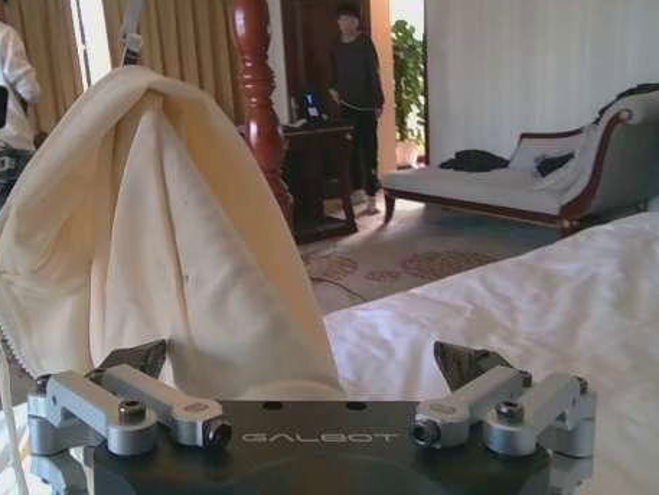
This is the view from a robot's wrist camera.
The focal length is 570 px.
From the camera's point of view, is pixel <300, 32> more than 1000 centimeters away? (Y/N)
N
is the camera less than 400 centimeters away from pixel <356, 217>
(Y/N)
N
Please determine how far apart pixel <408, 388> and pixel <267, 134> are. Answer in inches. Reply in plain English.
Going straight from pixel <408, 388> to pixel <267, 134> covers 23.0 inches.
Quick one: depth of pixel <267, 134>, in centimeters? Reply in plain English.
Looking through the camera, pixel <267, 134> is about 114.1 centimeters away.
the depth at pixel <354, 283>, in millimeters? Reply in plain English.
Pixel <354, 283> lies at roughly 3181 millimeters from the camera.
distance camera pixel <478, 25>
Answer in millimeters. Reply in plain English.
Pixel <478, 25> appears at a camera distance of 4345 millimeters.
